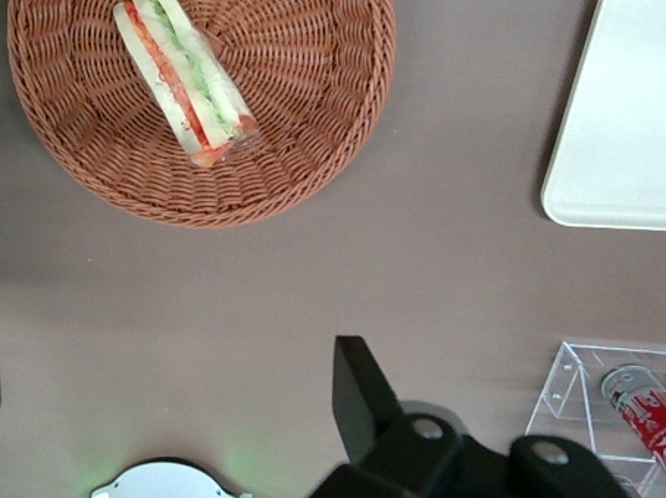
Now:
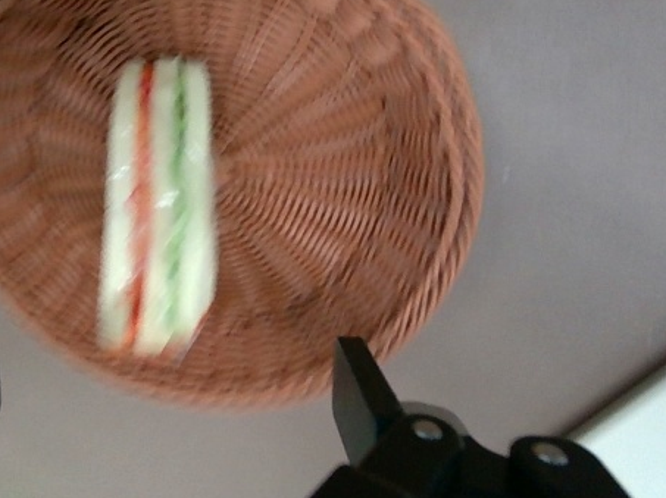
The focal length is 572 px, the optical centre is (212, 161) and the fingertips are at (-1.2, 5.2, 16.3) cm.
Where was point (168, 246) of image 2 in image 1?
[197, 84]
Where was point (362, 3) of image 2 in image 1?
out of view
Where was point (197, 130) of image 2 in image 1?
[177, 14]
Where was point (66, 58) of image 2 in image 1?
[78, 31]
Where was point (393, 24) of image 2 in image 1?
out of view
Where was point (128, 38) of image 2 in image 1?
out of view
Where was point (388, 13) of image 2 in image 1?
out of view
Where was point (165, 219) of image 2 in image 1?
[186, 71]
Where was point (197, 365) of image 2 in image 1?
[278, 183]
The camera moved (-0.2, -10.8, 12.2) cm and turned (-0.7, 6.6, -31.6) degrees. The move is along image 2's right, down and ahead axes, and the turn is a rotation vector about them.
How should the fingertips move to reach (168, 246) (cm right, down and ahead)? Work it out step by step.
In image 1: (197, 84)
Lens distortion: small
With the camera's turn undone = (197, 84) rotated by (0.7, -6.6, 31.6) degrees = (179, 63)
Disparity in y = 63 - 246 = -183 px
Pixels from centre = 63 - 161 = -98 px
Depth = (focal length * move down - pixels from centre * move ahead) / disparity = (572 * (-10.8) - (-98) * 12.2) / (-183) = (-6177.6 - (-1195.6)) / (-183) = -4982 / (-183) = 27.2 cm
Right of the camera = (x - centre x) * depth / focal length = (168 - 212) * 27.2 / 572 = -2.1 cm
Down from the camera = (y - centre y) * depth / focal length = (246 - 161) * 27.2 / 572 = 4.0 cm
Offset = (right, down, depth) - fingertips = (-2.1, 4.0, 27.2) - (-1.2, 5.2, 16.3) = (-0.9, -1.2, 10.9) cm
Between the fingers? no
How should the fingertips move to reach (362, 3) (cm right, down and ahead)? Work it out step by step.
In image 1: out of view, so can't triangulate
Depth ~ 27.2 cm
Right of the camera = (x - centre x) * depth / focal length = (362 - 212) * 27.2 / 572 = 7.1 cm
Down from the camera = (y - centre y) * depth / focal length = (3 - 161) * 27.2 / 572 = -7.5 cm
Offset = (right, down, depth) - fingertips = (7.1, -7.5, 27.2) - (-1.2, 5.2, 16.3) = (8.3, -12.7, 10.9) cm
Between the fingers? no
